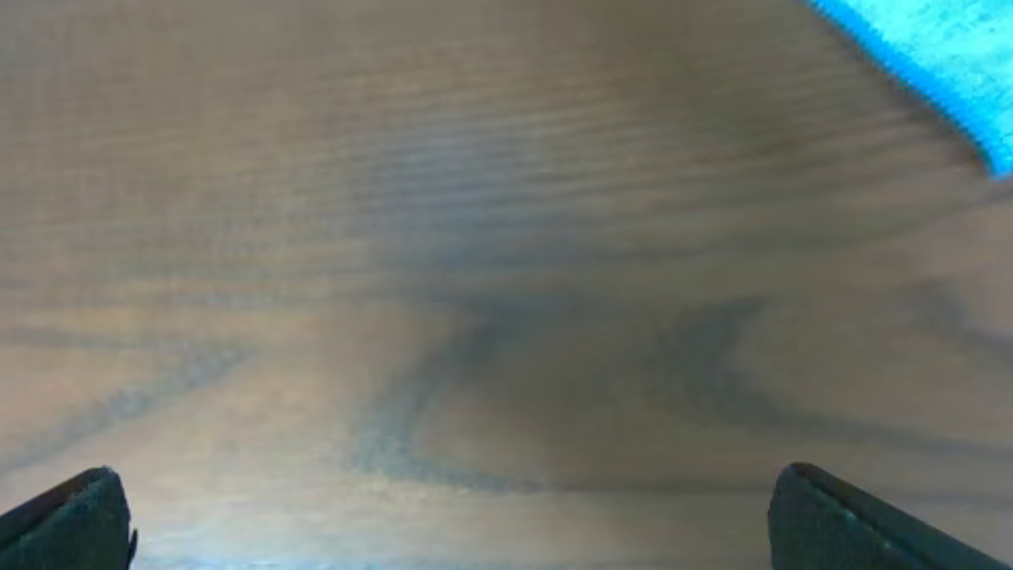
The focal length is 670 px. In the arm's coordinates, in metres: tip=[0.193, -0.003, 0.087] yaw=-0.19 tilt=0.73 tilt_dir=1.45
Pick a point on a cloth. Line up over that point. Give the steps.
Cloth: at (973, 35)
Spot straight below the gripper: (462, 499)
Offset right in the image ≈ 0.169 m
Offset up in the image ≈ 0.144 m
Image right, in the arm's axes = (cos(yaw), sin(yaw)) = (cos(-0.19), sin(-0.19)) = (0.982, -0.189)
Image up, in the arm's axes = (-sin(yaw), cos(yaw)) = (0.189, 0.982)
Move = offset right × image right + offset up × image up = 0.169 × (0.982, -0.189) + 0.144 × (0.189, 0.982) = (0.193, 0.109) m
Target = tip + move = (0.193, -0.003) + (0.193, 0.109) = (0.386, 0.106) m
Distance to move = √(0.193² + 0.109²) = 0.222 m
Lined up before the move (within 0.02 m)? 0.222 ≥ 0.02, so no
